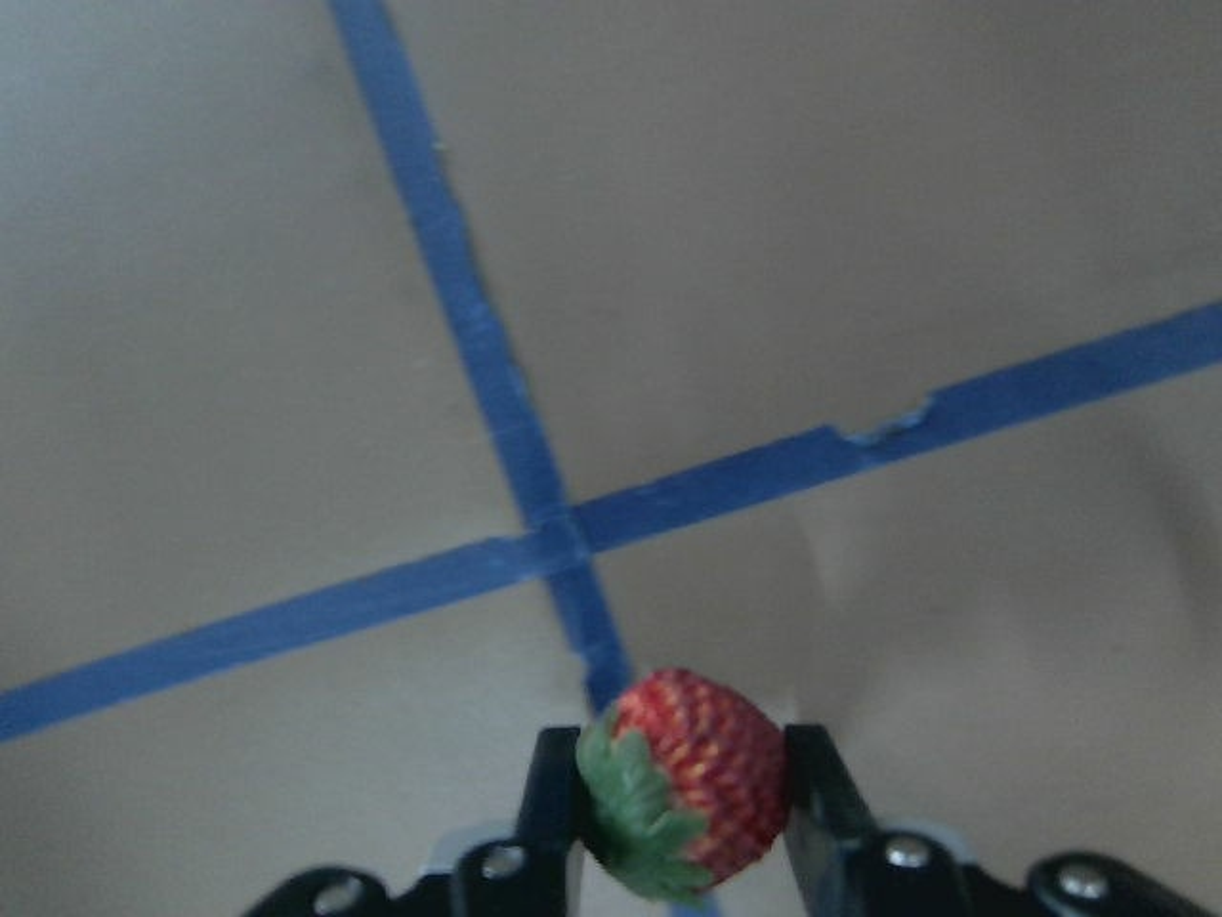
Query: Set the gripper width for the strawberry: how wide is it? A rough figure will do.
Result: 3 cm, roughly.
